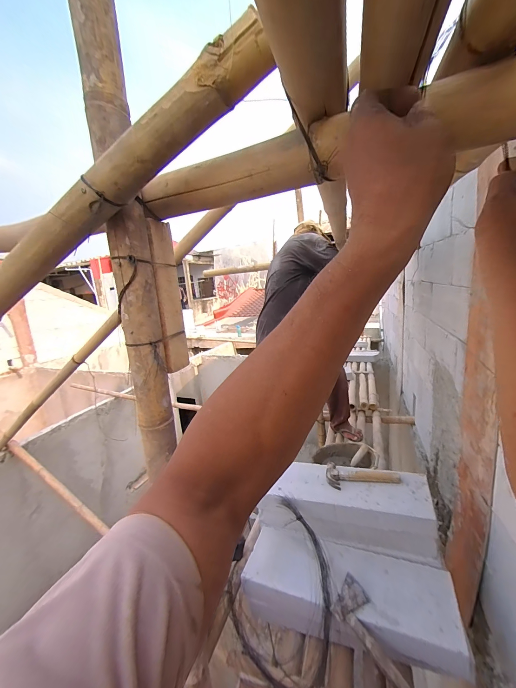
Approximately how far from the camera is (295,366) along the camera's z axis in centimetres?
20.4

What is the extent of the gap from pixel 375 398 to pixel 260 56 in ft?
7.507

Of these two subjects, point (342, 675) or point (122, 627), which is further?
point (342, 675)

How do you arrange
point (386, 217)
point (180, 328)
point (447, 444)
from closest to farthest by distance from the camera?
point (386, 217) < point (180, 328) < point (447, 444)

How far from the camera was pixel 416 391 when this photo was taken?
1.956 meters

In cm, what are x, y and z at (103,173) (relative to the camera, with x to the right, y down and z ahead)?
(-18.3, -20.1, 32.2)

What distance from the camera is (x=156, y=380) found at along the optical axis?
0.446 metres

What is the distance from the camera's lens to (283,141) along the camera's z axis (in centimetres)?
30.9

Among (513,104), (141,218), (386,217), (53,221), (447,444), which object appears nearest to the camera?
(386,217)

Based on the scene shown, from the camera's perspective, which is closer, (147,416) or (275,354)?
(275,354)

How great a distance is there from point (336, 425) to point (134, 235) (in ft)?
5.813

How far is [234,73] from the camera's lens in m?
0.261

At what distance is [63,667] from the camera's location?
0.405 feet

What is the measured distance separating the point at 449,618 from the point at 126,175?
1.178 metres

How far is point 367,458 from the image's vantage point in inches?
51.71

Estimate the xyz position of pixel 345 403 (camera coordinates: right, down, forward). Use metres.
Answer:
(0.568, 0.386, 1.773)

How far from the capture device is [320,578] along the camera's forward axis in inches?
32.12

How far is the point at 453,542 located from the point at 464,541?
92mm

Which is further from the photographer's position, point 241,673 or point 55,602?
point 241,673

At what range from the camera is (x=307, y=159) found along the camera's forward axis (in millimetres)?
299

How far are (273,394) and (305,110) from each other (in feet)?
0.968

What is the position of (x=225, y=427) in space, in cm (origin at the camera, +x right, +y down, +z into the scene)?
(-2.5, 6.4, 20.8)

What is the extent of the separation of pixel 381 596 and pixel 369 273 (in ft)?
3.379
